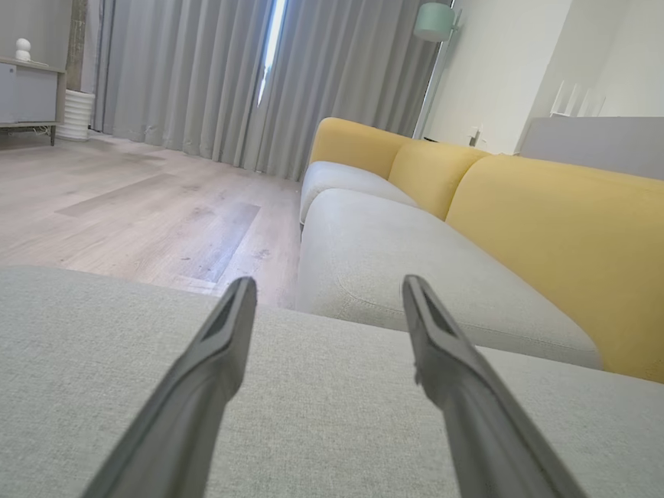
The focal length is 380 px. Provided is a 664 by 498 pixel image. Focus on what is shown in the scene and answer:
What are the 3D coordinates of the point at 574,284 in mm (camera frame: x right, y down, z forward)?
(565, 82, 871)

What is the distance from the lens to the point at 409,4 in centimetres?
329.0

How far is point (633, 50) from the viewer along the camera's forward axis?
1.588 m

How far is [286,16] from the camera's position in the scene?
3.237 metres

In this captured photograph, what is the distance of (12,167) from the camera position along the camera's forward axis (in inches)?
70.17

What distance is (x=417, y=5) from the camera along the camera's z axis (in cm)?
329.5

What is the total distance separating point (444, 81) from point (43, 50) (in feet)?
9.768

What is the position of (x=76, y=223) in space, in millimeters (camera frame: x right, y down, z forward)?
(-966, -96, 1392)

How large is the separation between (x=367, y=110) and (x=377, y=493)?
3.603 meters

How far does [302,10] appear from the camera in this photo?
10.605ft

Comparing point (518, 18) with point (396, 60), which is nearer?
point (518, 18)

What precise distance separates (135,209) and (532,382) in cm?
173.9

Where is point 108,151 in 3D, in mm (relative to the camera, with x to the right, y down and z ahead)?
(-1638, -718, 2712)

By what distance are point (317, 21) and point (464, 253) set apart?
304.9 cm

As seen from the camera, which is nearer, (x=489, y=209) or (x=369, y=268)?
(x=369, y=268)

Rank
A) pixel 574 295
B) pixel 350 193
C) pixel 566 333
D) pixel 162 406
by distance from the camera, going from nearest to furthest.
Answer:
1. pixel 162 406
2. pixel 566 333
3. pixel 574 295
4. pixel 350 193

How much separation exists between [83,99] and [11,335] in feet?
9.907

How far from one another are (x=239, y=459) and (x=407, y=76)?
373.2cm

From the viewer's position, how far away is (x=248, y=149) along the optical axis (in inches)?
139.09

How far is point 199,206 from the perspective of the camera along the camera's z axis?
2.039m

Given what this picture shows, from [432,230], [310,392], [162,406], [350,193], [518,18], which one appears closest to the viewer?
[162,406]

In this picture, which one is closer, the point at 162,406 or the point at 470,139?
the point at 162,406

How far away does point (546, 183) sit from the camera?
1.106 metres
